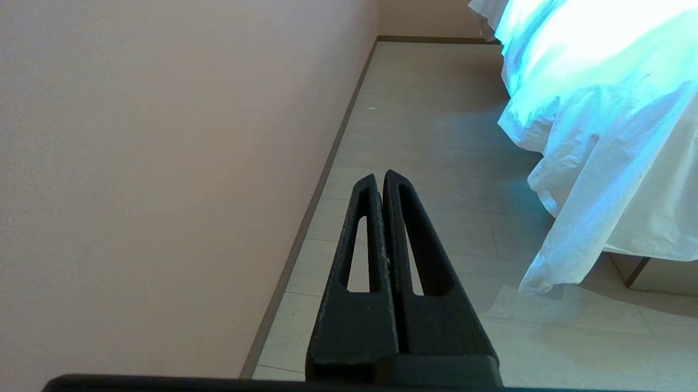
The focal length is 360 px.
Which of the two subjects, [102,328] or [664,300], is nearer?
[102,328]

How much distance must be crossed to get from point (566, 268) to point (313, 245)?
2.144 feet

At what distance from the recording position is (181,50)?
0.452m

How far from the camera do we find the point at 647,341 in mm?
804

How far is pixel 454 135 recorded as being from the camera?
62.15 inches

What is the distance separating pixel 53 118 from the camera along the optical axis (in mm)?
295

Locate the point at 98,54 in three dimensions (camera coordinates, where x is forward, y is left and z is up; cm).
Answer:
(33.3, 23.7, 13.8)

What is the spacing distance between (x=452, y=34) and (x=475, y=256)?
2.273 meters

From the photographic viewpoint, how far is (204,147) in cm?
52.7

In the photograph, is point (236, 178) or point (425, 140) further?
point (425, 140)

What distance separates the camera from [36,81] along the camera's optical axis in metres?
0.280

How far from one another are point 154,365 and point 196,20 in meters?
0.457

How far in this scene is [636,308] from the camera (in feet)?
2.856

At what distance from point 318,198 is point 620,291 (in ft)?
2.962

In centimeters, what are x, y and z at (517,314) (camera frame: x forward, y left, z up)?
(87.1, -41.0, -27.7)

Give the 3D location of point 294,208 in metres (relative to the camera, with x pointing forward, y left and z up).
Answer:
(1.005, 0.157, -0.021)

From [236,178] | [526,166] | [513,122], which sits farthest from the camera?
[526,166]

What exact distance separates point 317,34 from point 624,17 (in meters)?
0.757

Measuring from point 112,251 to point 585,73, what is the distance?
794mm

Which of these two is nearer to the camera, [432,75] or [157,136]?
[157,136]

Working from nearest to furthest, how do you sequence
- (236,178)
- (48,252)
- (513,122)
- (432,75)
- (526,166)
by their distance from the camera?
(48,252) → (236,178) → (513,122) → (526,166) → (432,75)

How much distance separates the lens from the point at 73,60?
1.012 feet

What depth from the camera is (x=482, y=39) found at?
8.899 ft
